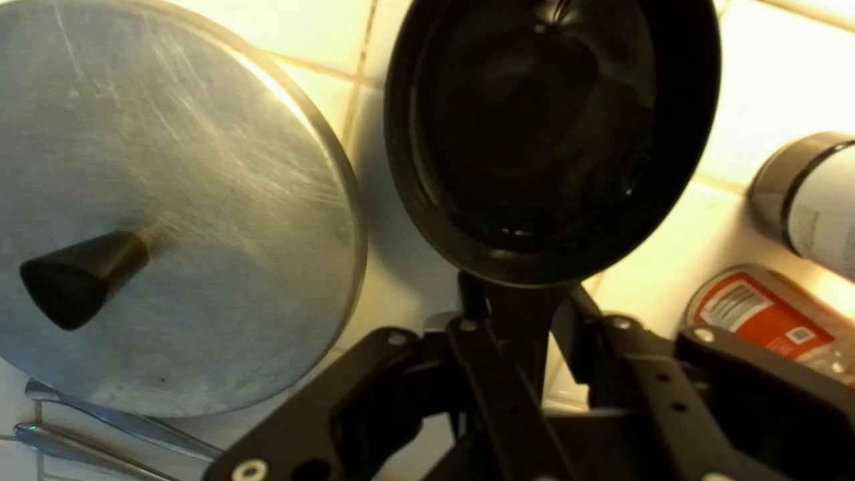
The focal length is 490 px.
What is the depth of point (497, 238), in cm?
16.3
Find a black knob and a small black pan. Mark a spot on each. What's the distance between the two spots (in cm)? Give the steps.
Black knob: pixel (81, 278), depth ≈ 13.3 cm
Small black pan: pixel (538, 141), depth ≈ 16.0 cm
Offset in the image plane ≈ 13.6 cm
Depth offset = 16.0 − 13.3 = 2.7 cm
Total distance = √(offset in the image plane² + depth offset²) = √(13.6² + 2.7²) = 13.9 cm
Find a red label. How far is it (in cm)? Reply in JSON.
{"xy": [768, 321], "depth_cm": 16.8}
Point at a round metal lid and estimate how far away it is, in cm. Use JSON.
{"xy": [221, 220], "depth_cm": 16.1}
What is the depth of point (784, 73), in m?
0.170
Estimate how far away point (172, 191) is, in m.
0.157
